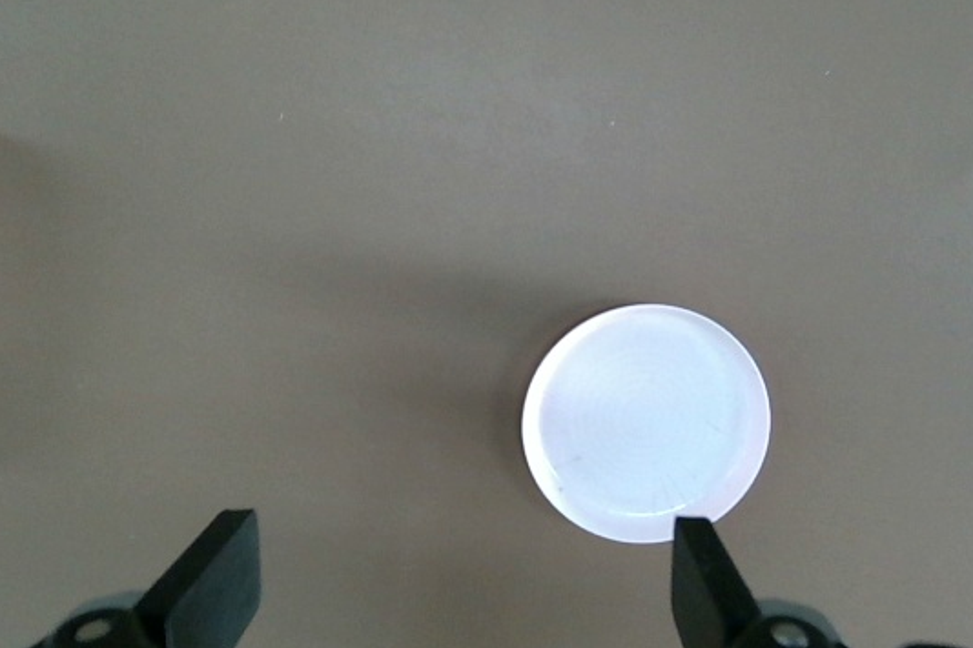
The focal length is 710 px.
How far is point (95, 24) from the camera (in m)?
0.50
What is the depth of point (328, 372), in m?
0.54
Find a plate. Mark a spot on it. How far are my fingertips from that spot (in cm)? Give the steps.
Where the fingertips would meet: at (472, 532), depth ≈ 16.4 cm
Plate: at (645, 414), depth ≈ 53.4 cm
Forward = object depth - fingertip depth = 53.4 - 16.4 = 37.0 cm
Right of the fingertips ≈ 10.7 cm
Down from the fingertips ≈ 4.5 cm
Distance = sqrt(forward^2 + right^2 + down^2) = sqrt(37.0^2 + 10.7^2 + 4.5^2) = 38.8 cm
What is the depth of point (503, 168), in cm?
51.8
